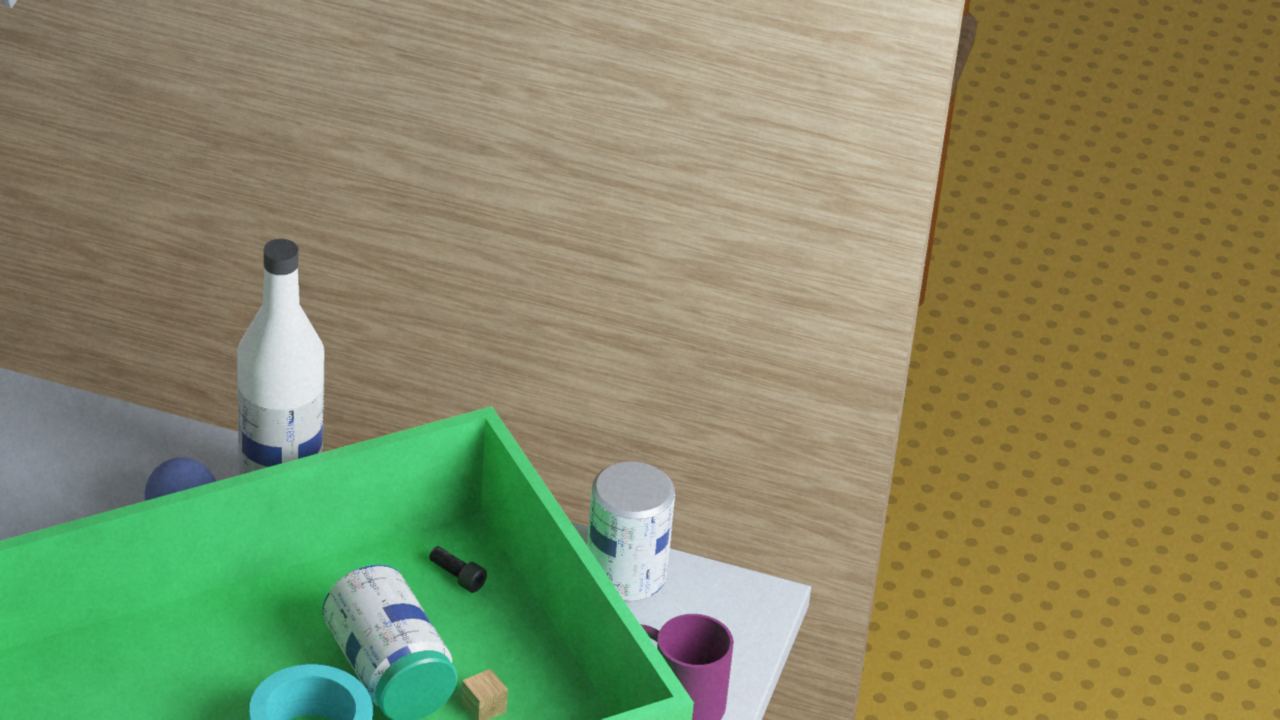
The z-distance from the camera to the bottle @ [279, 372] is 3.14 metres.
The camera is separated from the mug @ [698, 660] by 3.14 metres.
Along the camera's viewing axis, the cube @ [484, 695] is 3.08 metres out.
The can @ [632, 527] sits 3.16 metres from the camera.
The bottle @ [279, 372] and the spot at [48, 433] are 0.32 metres apart.
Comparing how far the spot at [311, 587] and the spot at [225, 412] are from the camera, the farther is the spot at [225, 412].
